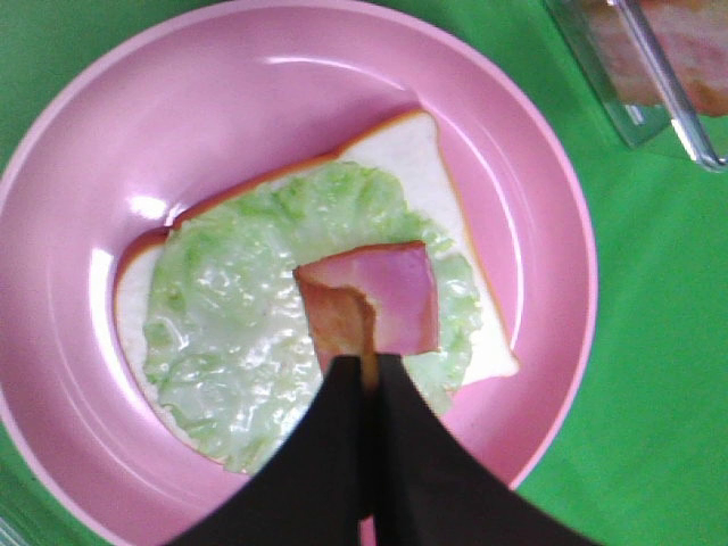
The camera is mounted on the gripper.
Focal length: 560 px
As for point x=398, y=435 and point x=670, y=357, the farther away is point x=670, y=357.
As for point x=233, y=373 and point x=422, y=406, the farther away is point x=233, y=373.
As for point x=75, y=296 and point x=364, y=438, the farther away is point x=75, y=296.
From where the picture was taken, point x=620, y=271 is about 0.249 m away.
